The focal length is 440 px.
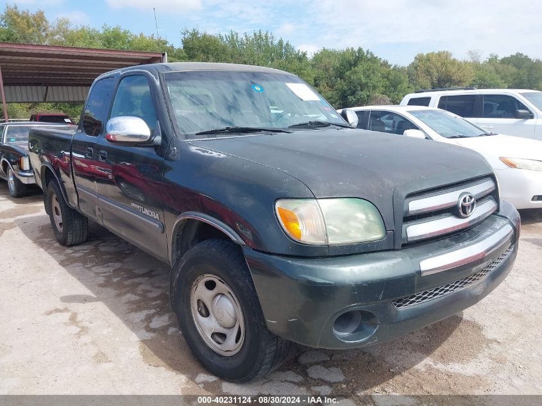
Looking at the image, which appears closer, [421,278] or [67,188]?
[421,278]

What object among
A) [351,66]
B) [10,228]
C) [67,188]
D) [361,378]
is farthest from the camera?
[351,66]

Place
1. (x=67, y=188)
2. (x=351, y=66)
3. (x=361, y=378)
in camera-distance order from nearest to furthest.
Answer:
(x=361, y=378) < (x=67, y=188) < (x=351, y=66)

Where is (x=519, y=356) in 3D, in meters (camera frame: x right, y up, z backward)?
(1.56, -0.97, -2.75)

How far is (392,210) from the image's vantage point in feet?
7.09

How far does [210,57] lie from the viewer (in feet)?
115

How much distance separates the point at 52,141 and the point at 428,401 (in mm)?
4538

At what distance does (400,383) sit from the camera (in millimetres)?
2510

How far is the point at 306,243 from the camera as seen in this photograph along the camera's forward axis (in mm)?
2051

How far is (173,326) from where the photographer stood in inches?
128

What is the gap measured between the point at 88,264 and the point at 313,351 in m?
2.86

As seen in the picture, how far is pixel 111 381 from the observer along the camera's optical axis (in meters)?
2.59

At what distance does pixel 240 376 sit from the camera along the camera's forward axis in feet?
7.95

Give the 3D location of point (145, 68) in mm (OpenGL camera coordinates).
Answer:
(-1002, 1073, -3490)

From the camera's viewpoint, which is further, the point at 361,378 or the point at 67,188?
the point at 67,188

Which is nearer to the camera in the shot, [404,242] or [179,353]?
[404,242]

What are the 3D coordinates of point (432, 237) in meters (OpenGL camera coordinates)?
(0.84, -0.18, -2.27)

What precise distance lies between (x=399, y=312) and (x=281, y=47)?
4601 centimetres

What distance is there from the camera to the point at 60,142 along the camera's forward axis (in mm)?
4676

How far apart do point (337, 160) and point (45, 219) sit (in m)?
5.81

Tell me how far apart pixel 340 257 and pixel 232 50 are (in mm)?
39338

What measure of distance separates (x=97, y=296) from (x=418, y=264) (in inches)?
113

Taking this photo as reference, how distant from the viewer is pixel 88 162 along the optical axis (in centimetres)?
399
